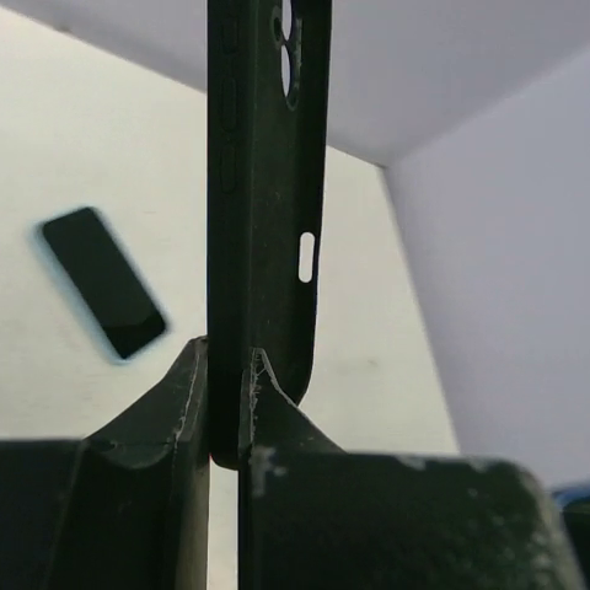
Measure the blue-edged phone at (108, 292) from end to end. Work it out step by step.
Real size ≈ 14.5 cm
Opposite edges: (60, 217), (144, 348)
Size in the image = √((144 − 60)² + (348 − 217)²) = 156 px
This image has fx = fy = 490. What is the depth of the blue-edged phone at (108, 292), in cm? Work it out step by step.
Depth = focal length × real size ÷ size in the image = 490 × 14.5 ÷ 156 = 45.5 cm
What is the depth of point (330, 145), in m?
0.861
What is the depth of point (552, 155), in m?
0.751
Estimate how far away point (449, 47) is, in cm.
67.4
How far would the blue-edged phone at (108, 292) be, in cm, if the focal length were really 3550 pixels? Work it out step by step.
Depth = focal length × real size ÷ size in the image = 3550 × 14.5 ÷ 156 = 330.0 cm
